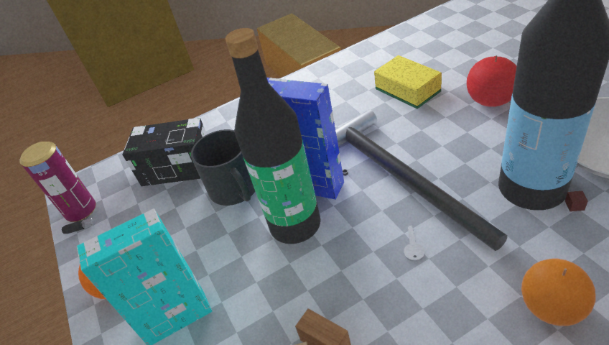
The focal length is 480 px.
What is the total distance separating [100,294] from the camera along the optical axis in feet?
2.019

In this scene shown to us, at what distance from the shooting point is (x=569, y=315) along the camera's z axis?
0.485 m

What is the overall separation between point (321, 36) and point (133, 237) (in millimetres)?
2055

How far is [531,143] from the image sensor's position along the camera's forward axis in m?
0.565

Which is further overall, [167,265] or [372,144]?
[372,144]

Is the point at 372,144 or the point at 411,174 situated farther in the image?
the point at 372,144

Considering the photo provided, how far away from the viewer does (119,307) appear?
0.527 meters

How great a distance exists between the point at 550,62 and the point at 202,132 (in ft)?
1.711

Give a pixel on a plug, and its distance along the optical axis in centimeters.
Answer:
(77,226), 74.9 centimeters

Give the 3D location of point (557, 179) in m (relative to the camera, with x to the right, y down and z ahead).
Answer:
(0.315, 0.008, 0.593)

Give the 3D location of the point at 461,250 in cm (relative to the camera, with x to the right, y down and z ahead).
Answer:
(20.1, 10.0, 61.1)

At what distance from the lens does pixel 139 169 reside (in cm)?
77.8

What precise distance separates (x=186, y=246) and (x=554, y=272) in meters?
0.475

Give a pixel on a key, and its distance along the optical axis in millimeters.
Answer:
(413,248), 622 millimeters

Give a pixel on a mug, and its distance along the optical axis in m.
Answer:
(225,173), 0.693 m

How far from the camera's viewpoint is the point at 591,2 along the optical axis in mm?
458

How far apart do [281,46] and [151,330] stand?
6.531ft

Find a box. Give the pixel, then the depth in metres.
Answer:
(164, 152), 0.752 metres

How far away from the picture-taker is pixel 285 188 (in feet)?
1.931

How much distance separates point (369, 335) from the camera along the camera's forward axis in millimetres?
552
